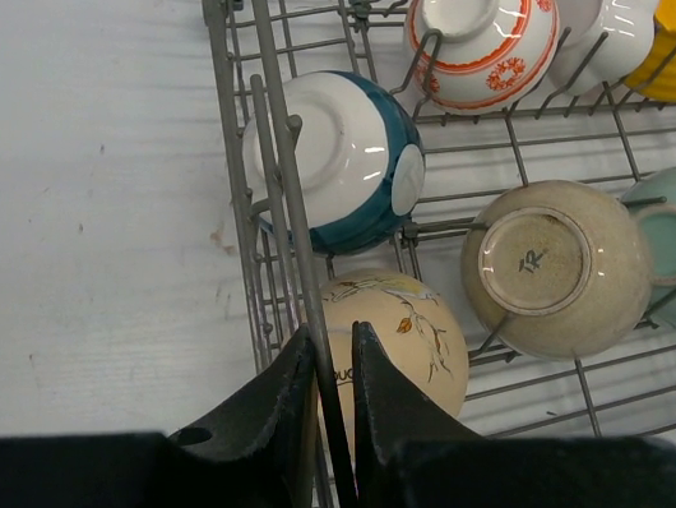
**Question:** i need the depth for point x=292, y=388
(in cm)
**Answer:** 9.5 cm

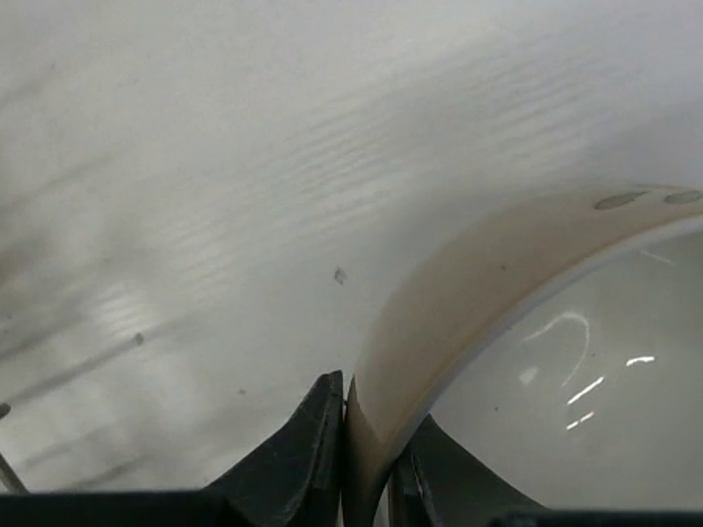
**Question:** i need the depth for the beige bowl located at x=485, y=284
(in cm)
**Answer:** 10.7 cm

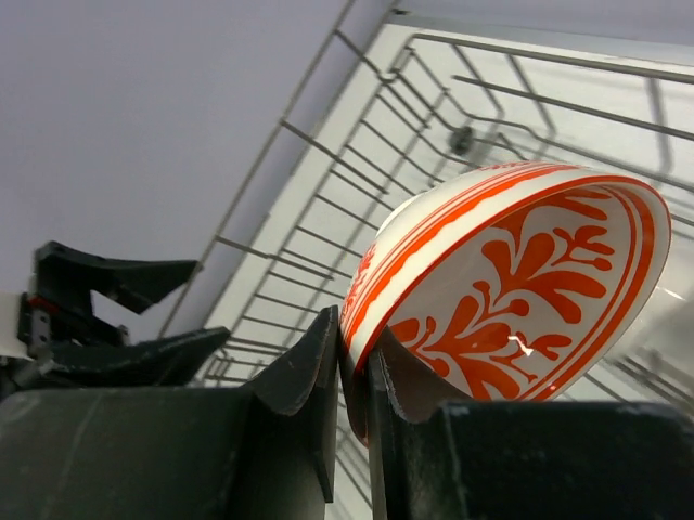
**Question:** i need the depth for the patterned bowl located at x=521, y=283
(in cm)
**Answer:** 17.8 cm

